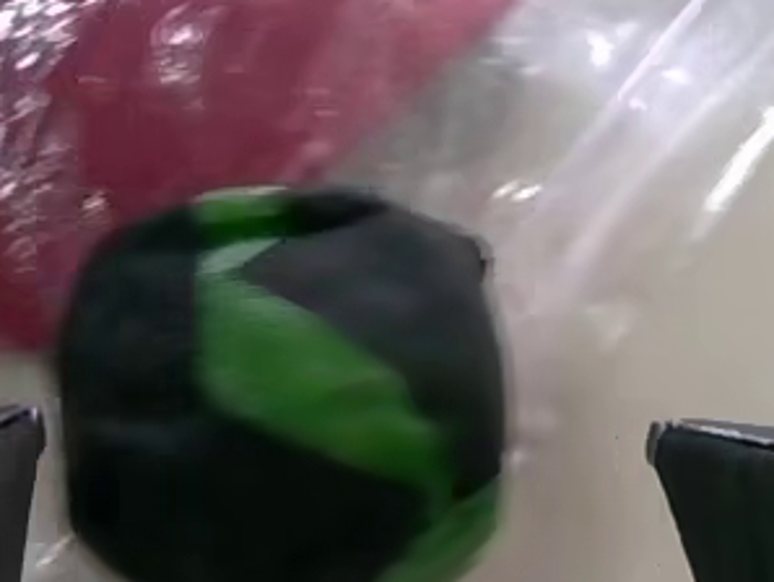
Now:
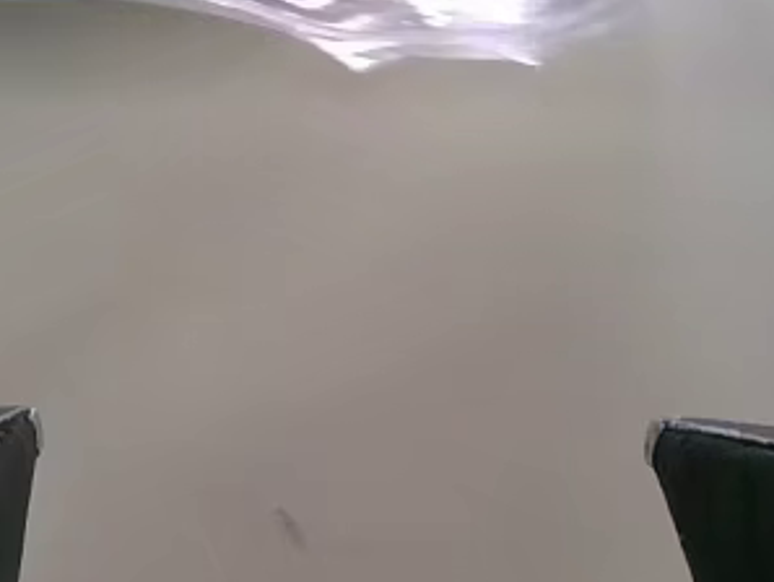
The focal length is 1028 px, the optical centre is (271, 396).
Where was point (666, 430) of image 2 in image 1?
on the gripper
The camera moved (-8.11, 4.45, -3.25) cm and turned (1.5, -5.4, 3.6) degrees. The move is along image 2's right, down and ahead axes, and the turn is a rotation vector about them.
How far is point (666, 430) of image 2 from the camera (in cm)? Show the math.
Same point in image 1: it moves with the camera, so can't triangulate
Estimated depth ≈ 10.1 cm
